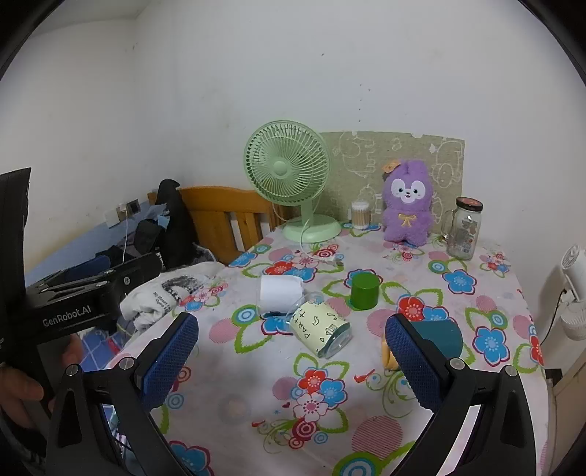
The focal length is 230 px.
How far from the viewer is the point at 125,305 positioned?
57.9 cm

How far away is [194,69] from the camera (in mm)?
659

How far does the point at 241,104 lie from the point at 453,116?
684 mm

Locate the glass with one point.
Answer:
[322,330]

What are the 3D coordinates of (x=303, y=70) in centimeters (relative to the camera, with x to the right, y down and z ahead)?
(3.5, -54.6, 52.0)

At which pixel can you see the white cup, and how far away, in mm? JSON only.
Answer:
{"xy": [280, 295], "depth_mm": 352}

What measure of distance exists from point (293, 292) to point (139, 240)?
3.142 feet

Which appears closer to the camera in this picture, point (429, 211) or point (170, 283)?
point (429, 211)

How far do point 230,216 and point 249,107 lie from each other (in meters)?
0.468

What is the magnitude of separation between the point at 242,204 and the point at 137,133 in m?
0.962

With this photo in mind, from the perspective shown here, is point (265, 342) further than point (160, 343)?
Yes

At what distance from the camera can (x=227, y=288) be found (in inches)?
18.35

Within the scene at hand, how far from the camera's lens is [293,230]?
64.5 cm

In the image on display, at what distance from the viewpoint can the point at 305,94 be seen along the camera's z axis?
1.841 ft

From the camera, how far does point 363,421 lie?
0.643ft

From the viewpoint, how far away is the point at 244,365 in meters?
0.294

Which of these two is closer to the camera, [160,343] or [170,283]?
[160,343]

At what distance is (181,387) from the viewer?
0.256 meters

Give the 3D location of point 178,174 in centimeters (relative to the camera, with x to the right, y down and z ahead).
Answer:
(-56.8, -38.9, 99.2)
